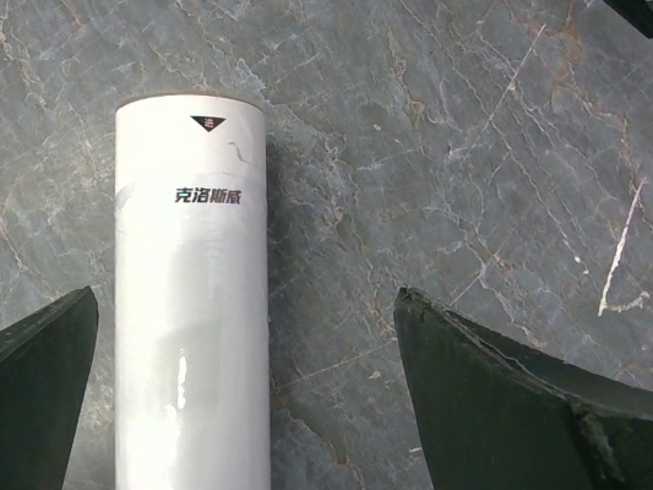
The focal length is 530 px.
Q: distance left right from fingers to the long white tube seen at (194, 482) (mm)? Positive means right.
A: -20
